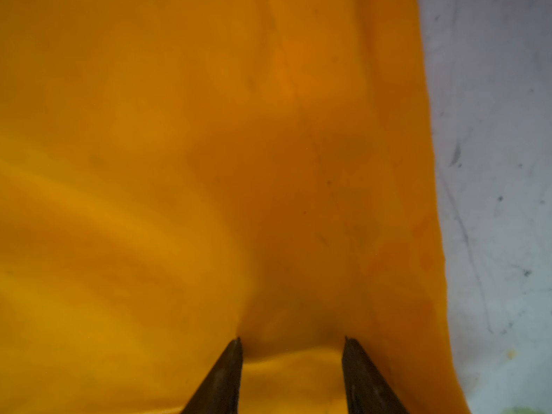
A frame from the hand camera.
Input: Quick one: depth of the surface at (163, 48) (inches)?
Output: Around 3.0 inches.
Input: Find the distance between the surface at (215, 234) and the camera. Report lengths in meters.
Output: Somewhere near 0.089 meters.
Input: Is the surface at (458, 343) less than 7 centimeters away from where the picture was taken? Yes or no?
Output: No.
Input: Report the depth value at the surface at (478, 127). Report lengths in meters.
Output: I'd estimate 0.080 meters.
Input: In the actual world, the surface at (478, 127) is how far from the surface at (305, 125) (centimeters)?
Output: I'd say 6.2 centimeters.
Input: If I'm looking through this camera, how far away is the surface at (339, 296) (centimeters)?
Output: Its depth is about 9.3 centimeters.
